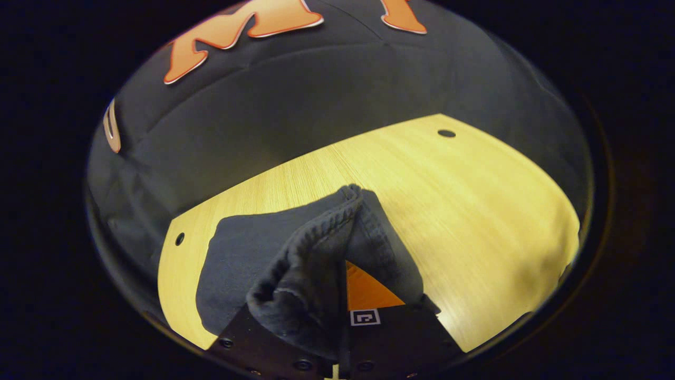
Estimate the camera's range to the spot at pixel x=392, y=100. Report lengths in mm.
Around 381 mm.
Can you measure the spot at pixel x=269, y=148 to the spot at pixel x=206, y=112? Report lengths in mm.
Roughly 205 mm.
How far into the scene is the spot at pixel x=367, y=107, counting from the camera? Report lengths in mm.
384 mm, roughly.
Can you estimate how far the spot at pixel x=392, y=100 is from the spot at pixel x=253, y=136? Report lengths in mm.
About 385 mm apart.
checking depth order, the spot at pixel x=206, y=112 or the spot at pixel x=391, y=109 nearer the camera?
The spot at pixel x=206, y=112, by the look of it.
